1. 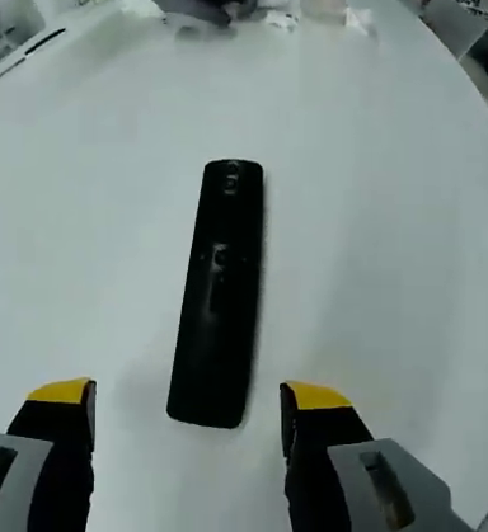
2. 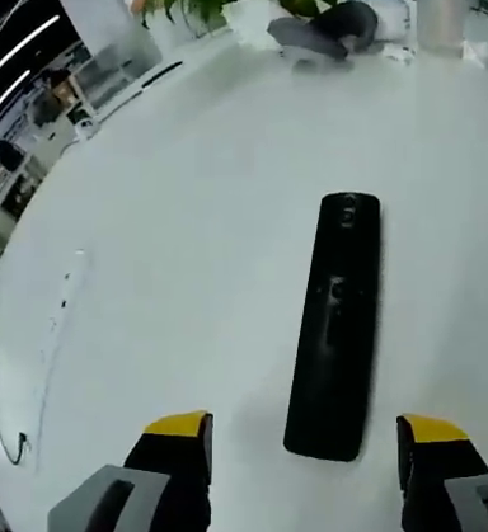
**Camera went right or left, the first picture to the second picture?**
left

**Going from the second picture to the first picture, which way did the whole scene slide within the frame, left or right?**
left

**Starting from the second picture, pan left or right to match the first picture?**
right

